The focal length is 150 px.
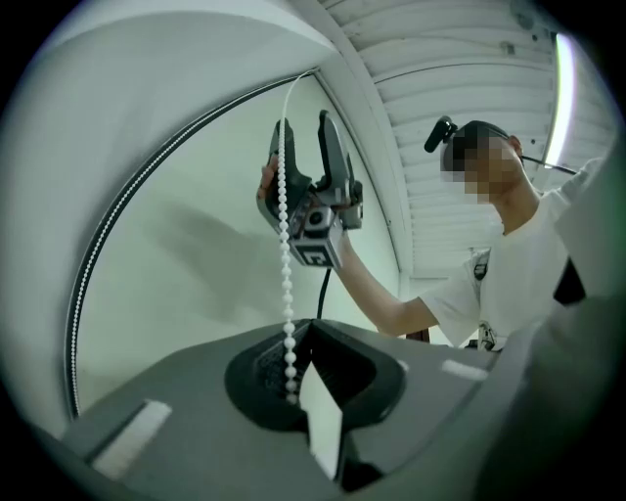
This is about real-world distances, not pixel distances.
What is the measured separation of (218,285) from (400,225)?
79.28 inches

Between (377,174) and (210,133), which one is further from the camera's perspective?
(377,174)

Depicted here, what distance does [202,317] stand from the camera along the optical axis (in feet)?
0.641

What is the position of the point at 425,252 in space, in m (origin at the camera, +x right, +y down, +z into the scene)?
(2.173, 0.097, 2.405)

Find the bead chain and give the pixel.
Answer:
[287,293]

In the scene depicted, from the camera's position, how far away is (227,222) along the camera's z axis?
25.1cm

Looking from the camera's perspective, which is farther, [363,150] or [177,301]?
[363,150]

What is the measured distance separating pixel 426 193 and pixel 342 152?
1.887 meters

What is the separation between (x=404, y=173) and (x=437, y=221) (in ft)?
3.228

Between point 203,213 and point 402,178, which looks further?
point 402,178

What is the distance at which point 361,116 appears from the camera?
32.21 inches

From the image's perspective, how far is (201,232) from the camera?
0.211 metres

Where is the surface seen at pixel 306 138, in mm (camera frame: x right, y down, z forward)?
(-20, -431, 504)

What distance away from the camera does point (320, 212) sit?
178 mm

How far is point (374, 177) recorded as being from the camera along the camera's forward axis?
1.215 metres

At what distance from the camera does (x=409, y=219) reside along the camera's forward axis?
184.0cm

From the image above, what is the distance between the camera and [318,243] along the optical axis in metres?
0.173

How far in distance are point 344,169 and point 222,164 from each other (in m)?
0.241
